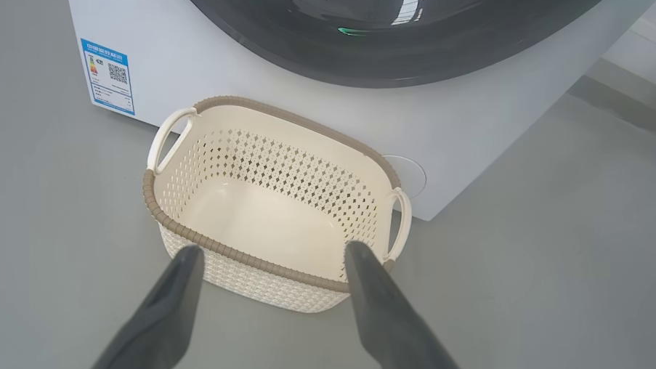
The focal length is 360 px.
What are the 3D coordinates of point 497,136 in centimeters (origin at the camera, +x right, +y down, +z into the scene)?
(20.6, -5.8, 46.2)

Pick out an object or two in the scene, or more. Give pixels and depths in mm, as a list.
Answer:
- basket (285, 110): 467 mm
- blue label (108, 75): 456 mm
- washing machine door (401, 46): 347 mm

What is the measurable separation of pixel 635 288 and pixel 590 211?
0.178 metres

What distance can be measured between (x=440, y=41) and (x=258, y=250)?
0.332 metres

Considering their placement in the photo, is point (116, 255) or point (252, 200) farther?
point (252, 200)

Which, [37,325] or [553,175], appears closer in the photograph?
[37,325]

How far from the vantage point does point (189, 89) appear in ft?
1.505

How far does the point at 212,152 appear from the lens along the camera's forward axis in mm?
481

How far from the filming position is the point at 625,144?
1.123m

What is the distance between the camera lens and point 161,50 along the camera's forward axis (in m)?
0.419

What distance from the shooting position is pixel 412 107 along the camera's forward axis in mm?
442

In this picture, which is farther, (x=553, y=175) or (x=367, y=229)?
(x=553, y=175)

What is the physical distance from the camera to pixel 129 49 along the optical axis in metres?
0.422

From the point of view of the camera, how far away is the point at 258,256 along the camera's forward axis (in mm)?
480

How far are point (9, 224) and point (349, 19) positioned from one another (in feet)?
1.494

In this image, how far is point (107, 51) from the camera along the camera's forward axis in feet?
1.401

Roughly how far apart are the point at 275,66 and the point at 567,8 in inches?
10.98

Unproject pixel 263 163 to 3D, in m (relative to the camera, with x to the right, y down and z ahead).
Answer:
(-0.095, -0.029, 0.517)
